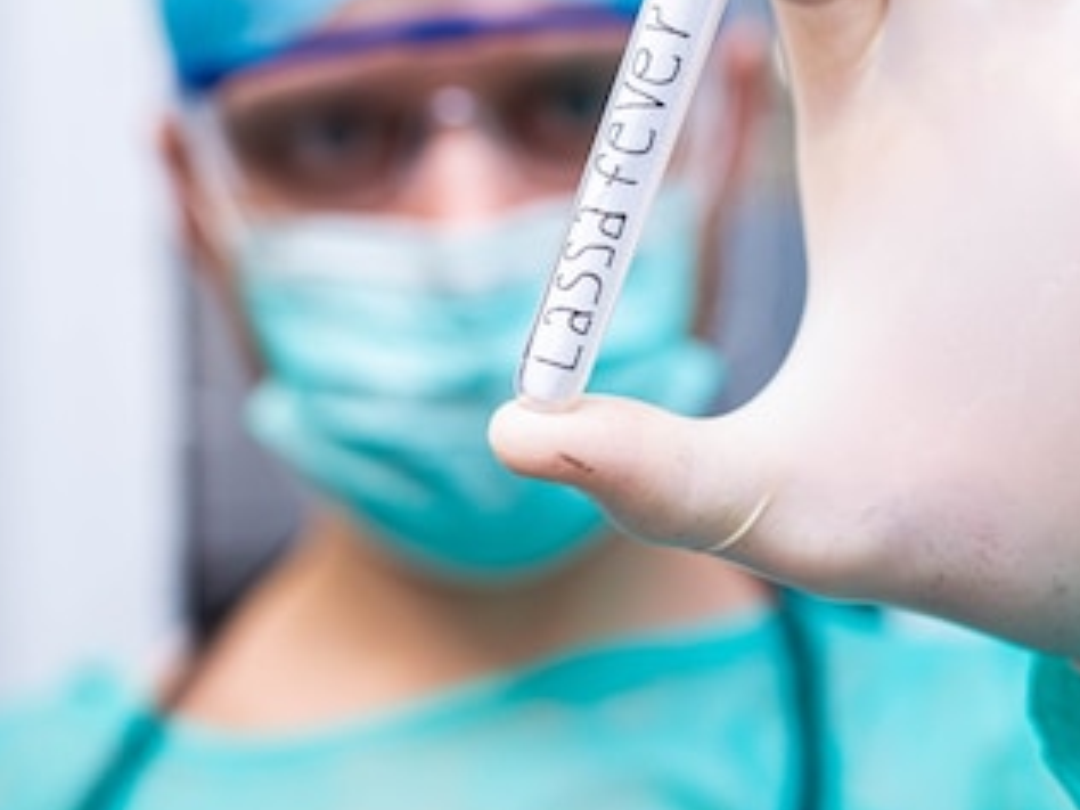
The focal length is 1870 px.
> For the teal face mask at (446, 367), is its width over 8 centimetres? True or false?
true
